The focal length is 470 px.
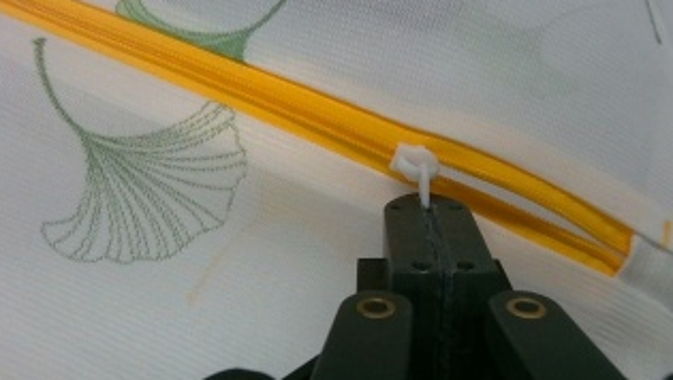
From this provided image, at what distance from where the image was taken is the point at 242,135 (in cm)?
14.1

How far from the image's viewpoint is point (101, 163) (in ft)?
0.482

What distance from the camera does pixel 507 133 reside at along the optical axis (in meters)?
0.129

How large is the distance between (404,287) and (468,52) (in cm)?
9.3

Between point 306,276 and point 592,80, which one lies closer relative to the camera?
point 306,276

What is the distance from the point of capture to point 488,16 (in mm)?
151

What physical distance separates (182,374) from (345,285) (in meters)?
0.043

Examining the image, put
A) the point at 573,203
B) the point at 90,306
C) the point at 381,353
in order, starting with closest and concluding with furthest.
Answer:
the point at 381,353, the point at 573,203, the point at 90,306

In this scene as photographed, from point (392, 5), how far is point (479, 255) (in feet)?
0.325

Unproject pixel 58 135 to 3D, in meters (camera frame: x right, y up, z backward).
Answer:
(-0.088, 0.017, -0.157)

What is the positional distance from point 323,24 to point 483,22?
5.3cm

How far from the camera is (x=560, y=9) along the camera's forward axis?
15.5cm

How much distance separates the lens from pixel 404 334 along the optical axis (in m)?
0.063

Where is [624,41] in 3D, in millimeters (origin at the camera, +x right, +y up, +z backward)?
(98, 50, -149)

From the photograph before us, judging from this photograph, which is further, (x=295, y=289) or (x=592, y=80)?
(x=592, y=80)

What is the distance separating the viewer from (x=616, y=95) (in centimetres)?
14.2

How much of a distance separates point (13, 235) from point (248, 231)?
0.272 feet

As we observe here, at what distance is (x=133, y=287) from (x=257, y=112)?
0.064m

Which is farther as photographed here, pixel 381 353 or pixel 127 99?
pixel 127 99

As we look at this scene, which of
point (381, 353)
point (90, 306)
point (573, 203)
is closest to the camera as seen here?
point (381, 353)

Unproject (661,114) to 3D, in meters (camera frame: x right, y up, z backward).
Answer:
(0.103, 0.024, -0.138)

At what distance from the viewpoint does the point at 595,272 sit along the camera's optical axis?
0.344 ft

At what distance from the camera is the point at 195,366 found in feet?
0.360
